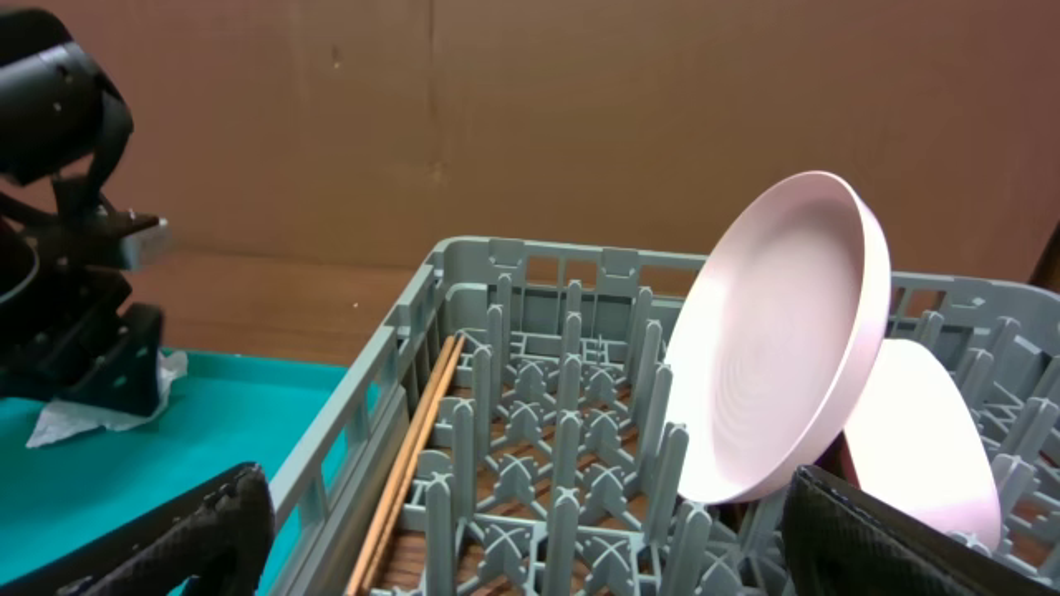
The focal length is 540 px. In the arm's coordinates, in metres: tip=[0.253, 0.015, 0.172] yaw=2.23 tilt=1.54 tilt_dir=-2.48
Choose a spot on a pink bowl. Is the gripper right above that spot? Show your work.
Pink bowl: pixel (920, 439)
Going straight down, the gripper lands: below the picture
Offset right in the picture ≈ 0.162 m
Offset up in the picture ≈ 0.098 m
Picture right, in the arm's axes = (cos(yaw), sin(yaw)) = (cos(2.23), sin(2.23)) = (-0.612, 0.790)
Picture up, in the arm's axes = (-sin(yaw), cos(yaw)) = (-0.790, -0.612)
Move = offset right × picture right + offset up × picture up = 0.162 × (-0.612, 0.790) + 0.098 × (-0.790, -0.612) = (-0.177, 0.068) m
Target = tip + move = (0.253, 0.015) + (-0.177, 0.068) = (0.076, 0.083) m
Length of the move = √((-0.177)² + 0.068²) = 0.190 m
Lined up (within 0.02 m)? 0.190 ≥ 0.02, so no
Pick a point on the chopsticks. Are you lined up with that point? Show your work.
Chopsticks: pixel (414, 439)
Going straight down, the gripper lands: below the picture
Offset right in the picture ≈ -0.061 m
Offset up in the picture ≈ 0.191 m
Picture right, in the arm's axes = (cos(yaw), sin(yaw)) = (cos(2.23), sin(2.23)) = (-0.612, 0.790)
Picture up, in the arm's axes = (-sin(yaw), cos(yaw)) = (-0.790, -0.612)
Move = offset right × picture right + offset up × picture up = -0.061 × (-0.612, 0.790) + 0.191 × (-0.790, -0.612) = (-0.114, -0.165) m
Target = tip + move = (0.253, 0.015) + (-0.114, -0.165) = (0.139, -0.150) m
Length of the move = √((-0.114)² + (-0.165)²) = 0.201 m
Lined up (within 0.02 m)? 0.201 ≥ 0.02, so no
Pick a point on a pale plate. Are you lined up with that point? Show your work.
Pale plate: pixel (779, 331)
Going straight down, the gripper lands: below the picture
Offset right in the picture ≈ 0.139 m
Offset up in the picture ≈ 0.181 m
Picture right, in the arm's axes = (cos(yaw), sin(yaw)) = (cos(2.23), sin(2.23)) = (-0.612, 0.790)
Picture up, in the arm's axes = (-sin(yaw), cos(yaw)) = (-0.790, -0.612)
Move = offset right × picture right + offset up × picture up = 0.139 × (-0.612, 0.790) + 0.181 × (-0.790, -0.612) = (-0.228, -0.001) m
Target = tip + move = (0.253, 0.015) + (-0.228, -0.001) = (0.025, 0.014) m
Length of the move = √((-0.228)² + (-0.001)²) = 0.228 m
Lined up (within 0.02 m)? 0.228 ≥ 0.02, so no
